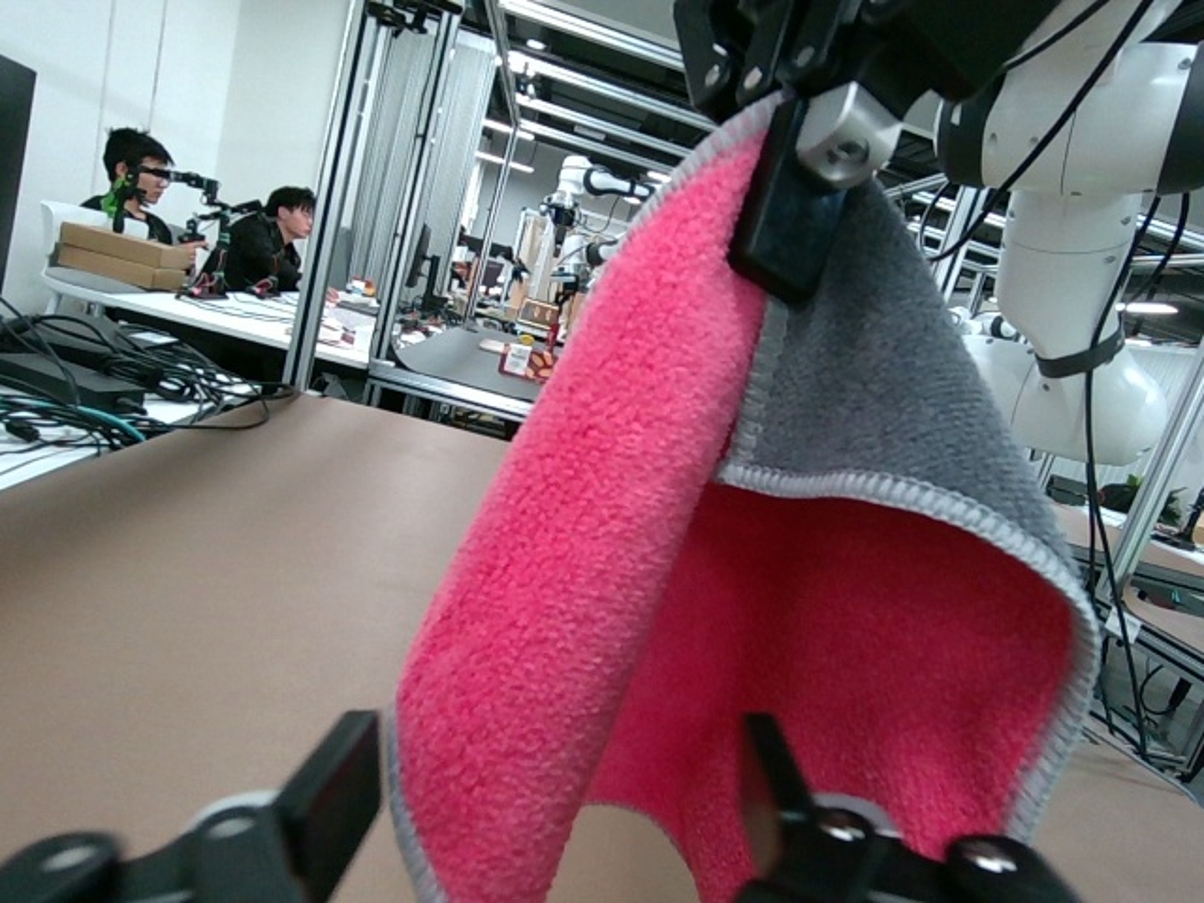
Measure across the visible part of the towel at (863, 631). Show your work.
Actual span ≈ 14.5 cm
Edge pixels: (511, 452), (1074, 739)
Apparent span = √((1074 − 511)² + (739 − 452)²) = 632 px
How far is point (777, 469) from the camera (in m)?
0.185
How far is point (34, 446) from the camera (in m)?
0.791
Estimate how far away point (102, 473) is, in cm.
78.0
